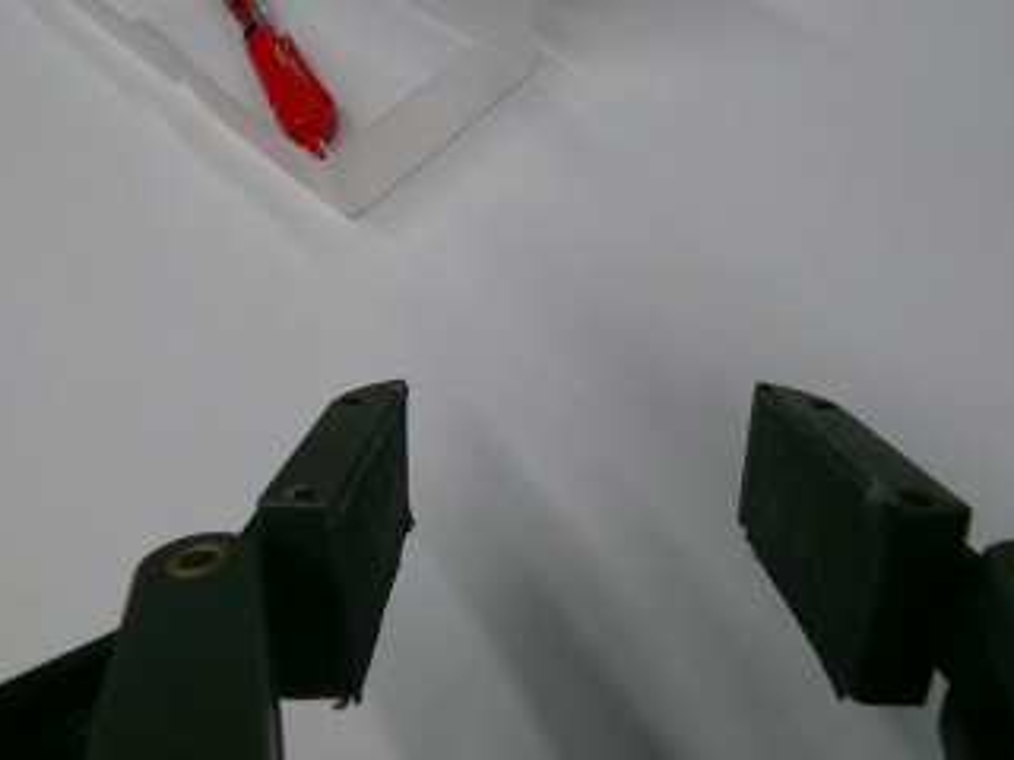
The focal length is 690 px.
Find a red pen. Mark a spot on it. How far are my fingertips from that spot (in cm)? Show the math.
Where the fingertips would meet: at (563, 419), depth ≈ 11.2 cm
Red pen: at (302, 106), depth ≈ 18.0 cm
Ahead = object depth - fingertip depth = 18.0 - 11.2 = 6.8 cm
Right of the fingertips ≈ -6.3 cm
Down from the fingertips ≈ -7.8 cm
Straight-line distance = sqrt(ahead^2 + right^2 + down^2) = sqrt(6.8^2 + (-6.3)^2 + (-7.8)^2) = 12.1 cm
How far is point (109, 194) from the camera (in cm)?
19.3
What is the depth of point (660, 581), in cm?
12.2
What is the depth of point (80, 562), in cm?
14.1
